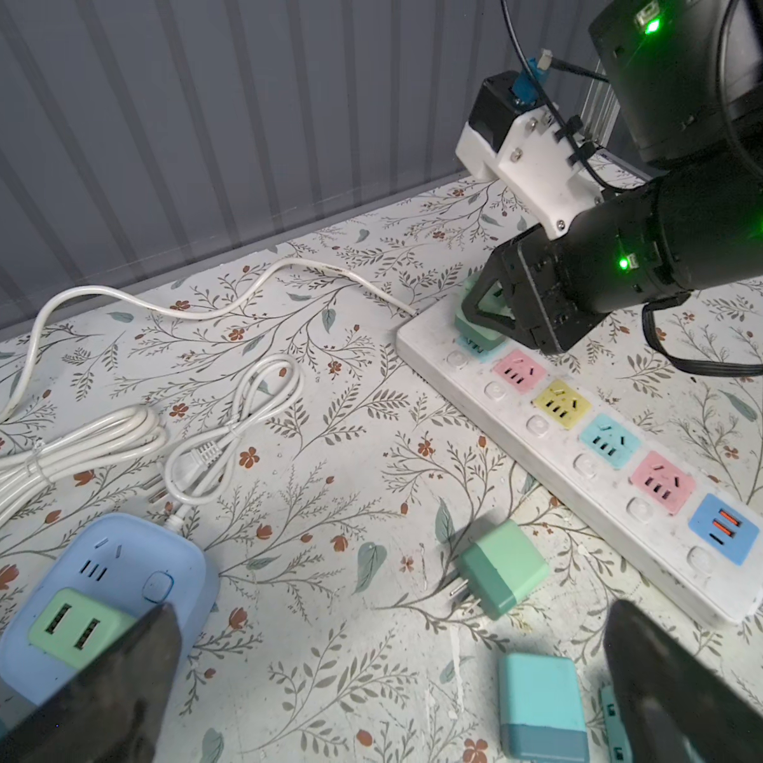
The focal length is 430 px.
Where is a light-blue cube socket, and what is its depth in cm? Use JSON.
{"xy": [540, 690], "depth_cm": 23.6}
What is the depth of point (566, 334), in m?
0.25
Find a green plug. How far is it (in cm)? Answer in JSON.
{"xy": [502, 565], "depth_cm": 27.2}
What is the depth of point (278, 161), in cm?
49.3
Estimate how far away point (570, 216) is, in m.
0.24
